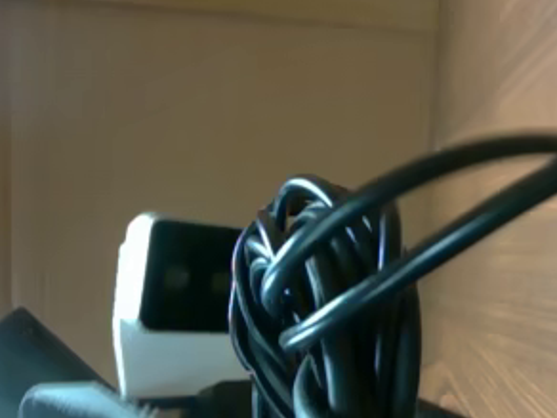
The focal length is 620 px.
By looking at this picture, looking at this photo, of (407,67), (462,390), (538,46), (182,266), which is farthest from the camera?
(407,67)

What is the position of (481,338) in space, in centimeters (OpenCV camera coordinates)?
(19.2, 12.2, 55.9)

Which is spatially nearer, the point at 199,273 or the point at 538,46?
the point at 199,273

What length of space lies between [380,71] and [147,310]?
718 mm

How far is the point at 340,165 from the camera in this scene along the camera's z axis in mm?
877

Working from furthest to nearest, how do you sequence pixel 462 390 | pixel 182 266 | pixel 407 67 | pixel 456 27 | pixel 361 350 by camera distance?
pixel 407 67 → pixel 456 27 → pixel 462 390 → pixel 182 266 → pixel 361 350

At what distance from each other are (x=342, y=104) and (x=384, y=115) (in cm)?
6.1

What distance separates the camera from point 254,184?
0.891 metres

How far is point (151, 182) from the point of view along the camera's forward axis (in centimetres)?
91.4

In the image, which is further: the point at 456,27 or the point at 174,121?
the point at 174,121

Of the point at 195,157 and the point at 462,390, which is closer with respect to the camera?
the point at 462,390

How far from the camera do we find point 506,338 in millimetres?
487

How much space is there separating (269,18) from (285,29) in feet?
0.087

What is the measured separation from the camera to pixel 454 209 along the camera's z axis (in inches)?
27.06

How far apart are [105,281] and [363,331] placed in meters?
0.872

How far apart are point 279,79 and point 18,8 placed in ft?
1.249

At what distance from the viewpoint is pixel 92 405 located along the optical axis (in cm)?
16.7

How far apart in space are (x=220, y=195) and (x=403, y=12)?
0.363 m

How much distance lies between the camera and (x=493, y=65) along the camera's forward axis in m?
0.564

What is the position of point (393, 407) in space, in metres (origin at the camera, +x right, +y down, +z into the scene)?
(0.018, 0.031, 0.092)

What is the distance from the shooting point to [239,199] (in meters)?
0.894

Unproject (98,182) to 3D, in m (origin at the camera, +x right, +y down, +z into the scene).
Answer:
(-0.250, -0.036, 0.927)

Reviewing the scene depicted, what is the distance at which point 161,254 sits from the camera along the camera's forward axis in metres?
0.224
